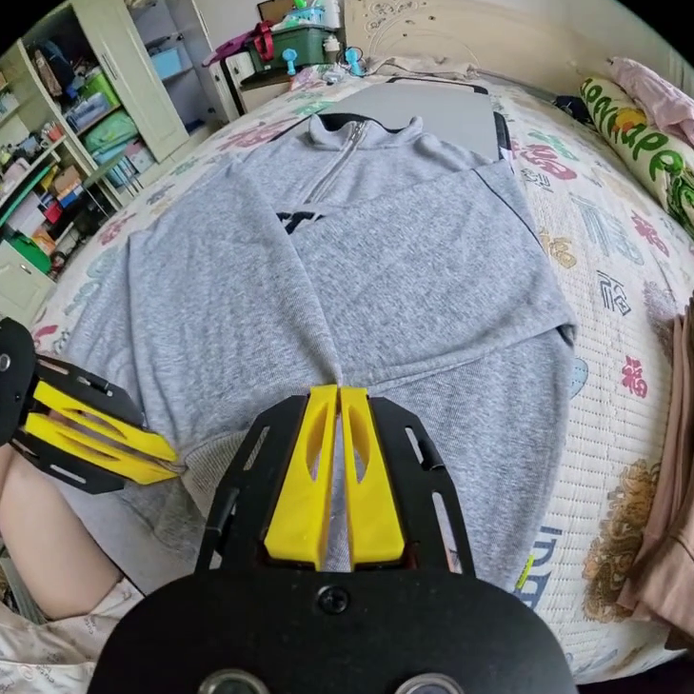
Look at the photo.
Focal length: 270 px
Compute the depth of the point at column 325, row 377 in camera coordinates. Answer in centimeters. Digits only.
20.4
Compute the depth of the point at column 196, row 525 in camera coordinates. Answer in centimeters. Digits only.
16.0
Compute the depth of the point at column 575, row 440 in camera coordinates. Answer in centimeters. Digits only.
17.7
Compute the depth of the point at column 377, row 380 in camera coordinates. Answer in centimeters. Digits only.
20.2
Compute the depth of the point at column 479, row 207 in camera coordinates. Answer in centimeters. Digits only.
29.1
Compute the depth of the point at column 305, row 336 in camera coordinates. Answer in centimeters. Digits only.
22.1
